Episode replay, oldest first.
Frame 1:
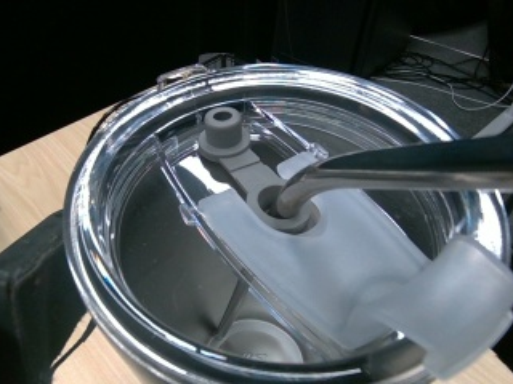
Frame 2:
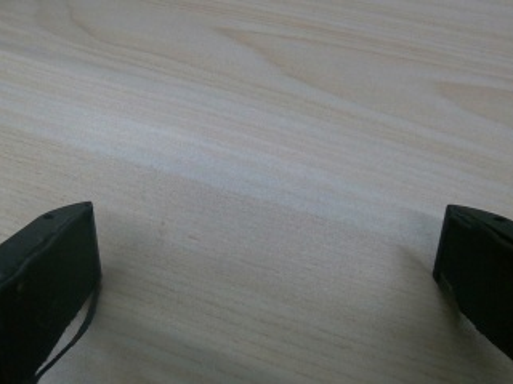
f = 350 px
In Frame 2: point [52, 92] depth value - 0.4 feet
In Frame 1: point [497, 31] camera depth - 5.6 feet
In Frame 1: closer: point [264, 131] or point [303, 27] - point [264, 131]
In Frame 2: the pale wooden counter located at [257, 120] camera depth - 0.4 feet
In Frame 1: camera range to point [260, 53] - 5.6 feet
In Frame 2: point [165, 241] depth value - 0.3 feet
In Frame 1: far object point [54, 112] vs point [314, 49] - point [314, 49]
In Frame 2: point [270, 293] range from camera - 0.3 feet
